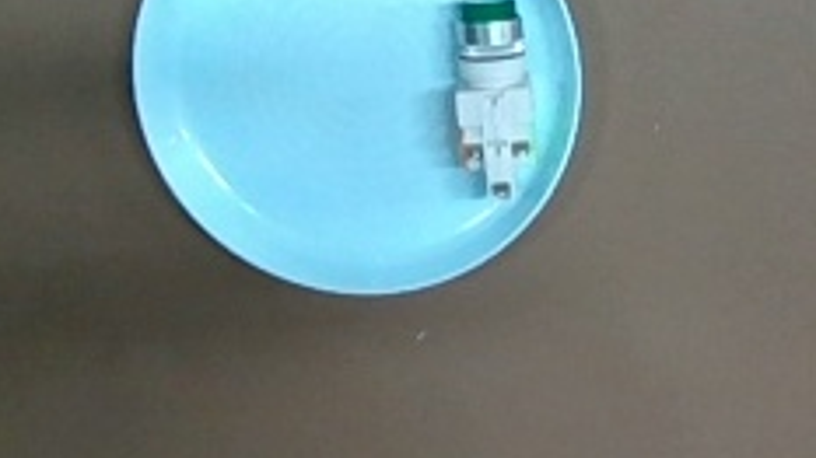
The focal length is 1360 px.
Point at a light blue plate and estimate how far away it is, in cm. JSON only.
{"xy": [295, 22], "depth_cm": 56.6}
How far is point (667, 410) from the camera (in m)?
0.613
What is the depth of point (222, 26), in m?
0.566
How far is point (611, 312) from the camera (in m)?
0.601
